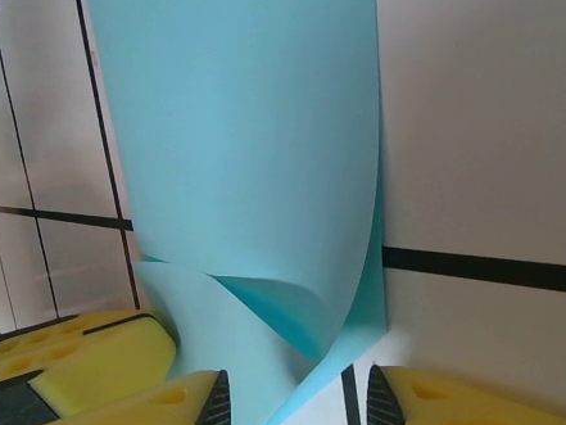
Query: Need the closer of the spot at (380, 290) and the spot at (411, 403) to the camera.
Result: the spot at (411, 403)
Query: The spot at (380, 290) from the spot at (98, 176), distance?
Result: ~12.5 cm
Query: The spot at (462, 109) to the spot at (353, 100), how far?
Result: ~2.1 cm
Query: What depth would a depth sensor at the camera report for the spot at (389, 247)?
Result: ~9.2 cm
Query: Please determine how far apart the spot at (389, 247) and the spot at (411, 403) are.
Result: ~2.8 cm
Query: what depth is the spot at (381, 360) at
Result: ~10.0 cm
